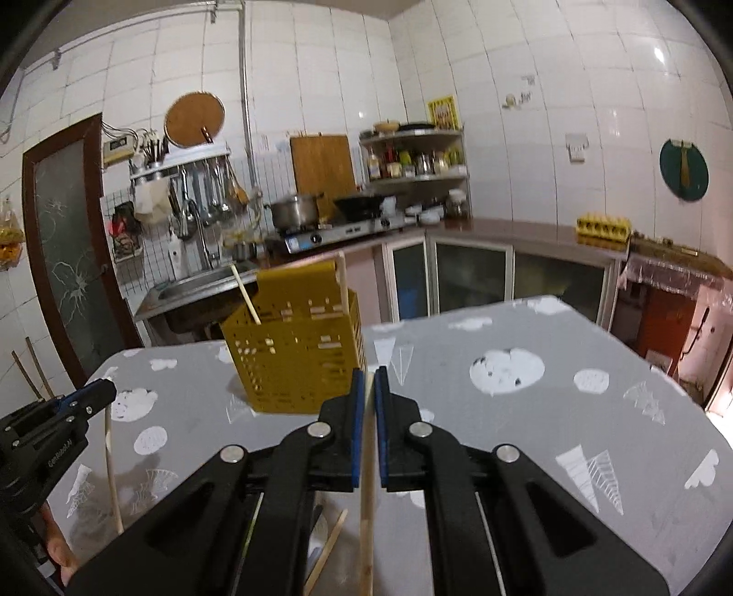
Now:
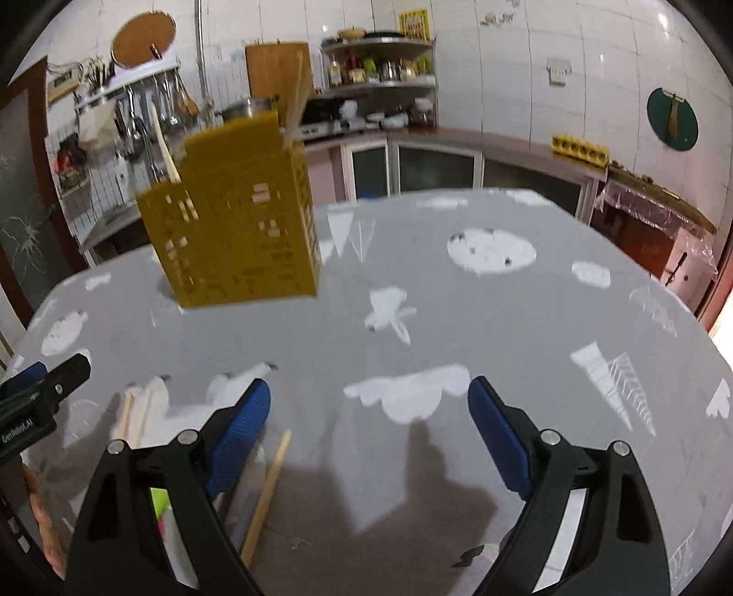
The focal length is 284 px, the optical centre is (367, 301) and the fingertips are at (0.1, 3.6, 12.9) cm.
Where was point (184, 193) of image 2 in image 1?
[265, 334]
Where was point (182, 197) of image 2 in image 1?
[262, 336]
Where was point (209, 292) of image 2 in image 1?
[279, 404]
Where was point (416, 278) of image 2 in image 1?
[442, 400]
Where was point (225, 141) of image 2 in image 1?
[293, 283]
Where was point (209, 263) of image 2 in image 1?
[281, 385]
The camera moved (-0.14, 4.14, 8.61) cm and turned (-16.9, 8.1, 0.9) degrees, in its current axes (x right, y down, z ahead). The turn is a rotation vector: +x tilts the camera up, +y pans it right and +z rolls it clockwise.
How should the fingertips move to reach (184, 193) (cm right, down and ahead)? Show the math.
In image 1: (265, 334)
Lens distortion: too large to triangulate
Estimated depth ≈ 18.2 cm
Right of the camera ≈ -14.8 cm
Down from the camera ≈ -8.7 cm
Offset = (right, down, depth) - fingertips = (-14.8, -8.7, 18.2) - (0.1, 3.6, 12.9) = (-14.9, -12.3, 5.3) cm
Would closing now pinch that exact spot? no
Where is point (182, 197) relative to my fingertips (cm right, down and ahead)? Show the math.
In image 1: (262, 336)
Lens distortion: too large to triangulate
Estimated depth ≈ 18.4 cm
Right of the camera ≈ -15.2 cm
Down from the camera ≈ -8.5 cm
Offset = (right, down, depth) - fingertips = (-15.2, -8.5, 18.4) - (0.1, 3.6, 12.9) = (-15.3, -12.1, 5.5) cm
Would closing now pinch that exact spot? no
